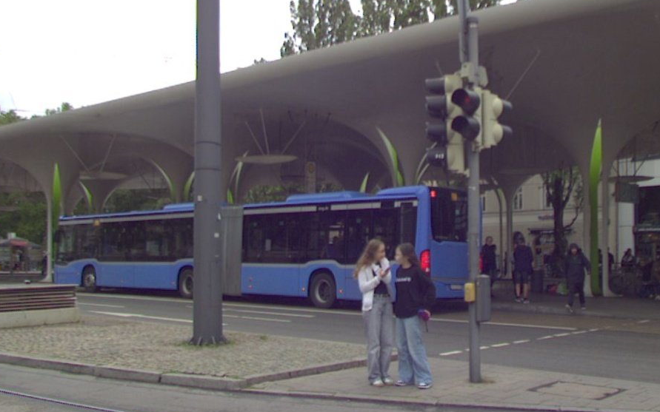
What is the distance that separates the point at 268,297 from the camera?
2081 cm

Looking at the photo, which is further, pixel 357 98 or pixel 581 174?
pixel 581 174

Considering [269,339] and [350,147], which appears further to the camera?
[350,147]

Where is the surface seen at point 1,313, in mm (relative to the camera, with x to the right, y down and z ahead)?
(-5721, 1835, 13083)

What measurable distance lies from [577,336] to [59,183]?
3014 centimetres

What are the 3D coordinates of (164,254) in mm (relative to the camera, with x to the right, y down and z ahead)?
(-6078, 1742, 27481)

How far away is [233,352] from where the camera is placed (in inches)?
395

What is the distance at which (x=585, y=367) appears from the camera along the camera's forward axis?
948cm

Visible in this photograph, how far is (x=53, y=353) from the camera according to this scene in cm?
1003

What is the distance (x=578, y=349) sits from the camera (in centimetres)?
1129

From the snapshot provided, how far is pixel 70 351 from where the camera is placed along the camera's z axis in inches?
409

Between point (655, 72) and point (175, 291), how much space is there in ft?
53.1

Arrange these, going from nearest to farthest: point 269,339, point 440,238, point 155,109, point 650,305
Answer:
point 269,339 → point 440,238 → point 650,305 → point 155,109

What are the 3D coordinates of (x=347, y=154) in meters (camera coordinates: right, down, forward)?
(0.94, -2.54, 37.90)

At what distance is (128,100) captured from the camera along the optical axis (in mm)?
25069

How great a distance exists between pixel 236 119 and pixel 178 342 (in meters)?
17.2

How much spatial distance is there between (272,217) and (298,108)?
4.93 meters

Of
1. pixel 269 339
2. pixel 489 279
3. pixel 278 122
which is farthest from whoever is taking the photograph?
pixel 278 122

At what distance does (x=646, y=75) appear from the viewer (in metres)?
22.0

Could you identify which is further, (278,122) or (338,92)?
(278,122)

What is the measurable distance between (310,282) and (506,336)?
7.62 m

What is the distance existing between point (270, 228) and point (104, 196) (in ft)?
89.3

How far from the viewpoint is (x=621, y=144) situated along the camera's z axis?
988 inches
